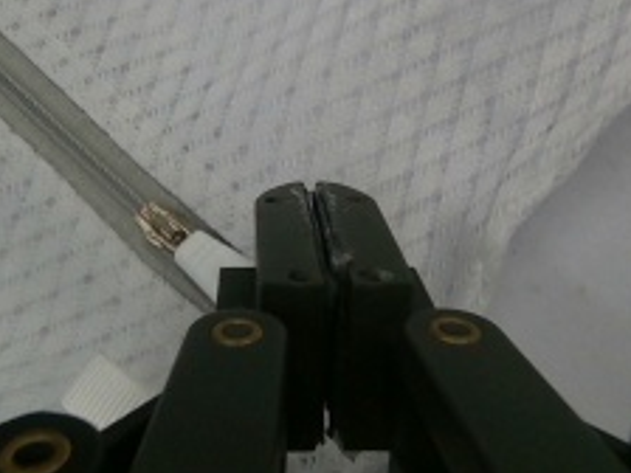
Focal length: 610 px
The distance from the camera to the point at (395, 18) comes out to 130 millimeters.
The Euclidean distance from the small silvery slider located at (161, 223) to the point at (184, 77) measures 34 millimeters.
The z-distance from the camera to the point at (452, 381) is 62 millimeters.
The depth at the small silvery slider located at (161, 223) is 112 millimeters.
The point at (178, 133) is at a depth of 121 millimeters.
